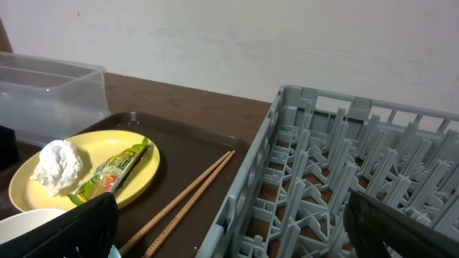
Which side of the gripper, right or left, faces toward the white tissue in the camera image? Left
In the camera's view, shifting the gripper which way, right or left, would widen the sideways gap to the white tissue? Right
